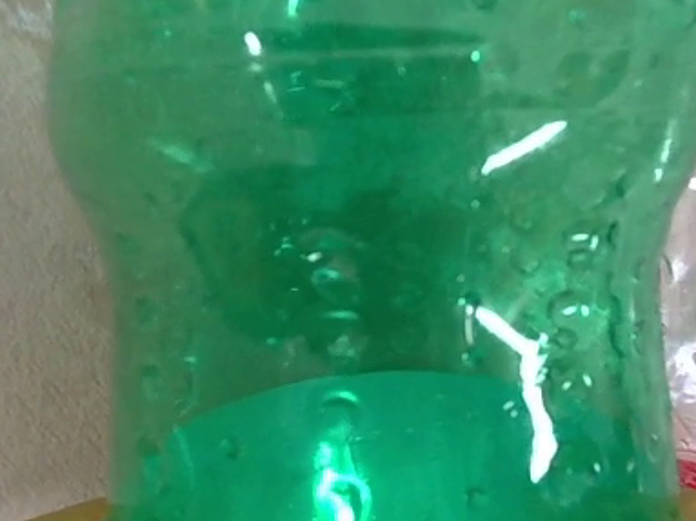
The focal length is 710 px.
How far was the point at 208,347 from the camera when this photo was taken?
72mm

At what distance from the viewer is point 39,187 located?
0.098 metres

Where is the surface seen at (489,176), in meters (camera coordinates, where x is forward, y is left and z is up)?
(0.070, -0.014, 0.008)

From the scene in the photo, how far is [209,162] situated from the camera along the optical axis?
0.236ft

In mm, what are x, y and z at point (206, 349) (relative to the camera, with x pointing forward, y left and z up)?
(72, 14, -9)

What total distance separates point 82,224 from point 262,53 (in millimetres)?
44

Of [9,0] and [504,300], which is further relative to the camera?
[9,0]

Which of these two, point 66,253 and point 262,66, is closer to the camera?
point 262,66

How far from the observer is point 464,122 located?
6.9 cm

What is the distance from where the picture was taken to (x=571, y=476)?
6.5 cm

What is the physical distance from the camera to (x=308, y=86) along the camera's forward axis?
0.068m

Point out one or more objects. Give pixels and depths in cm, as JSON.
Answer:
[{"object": "green bottle", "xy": [386, 285], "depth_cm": 6.8}]

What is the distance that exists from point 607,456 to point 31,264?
7.8 centimetres

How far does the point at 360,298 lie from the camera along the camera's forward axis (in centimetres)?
6.8

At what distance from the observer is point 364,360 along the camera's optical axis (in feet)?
0.221

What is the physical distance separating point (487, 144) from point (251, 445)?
37 millimetres
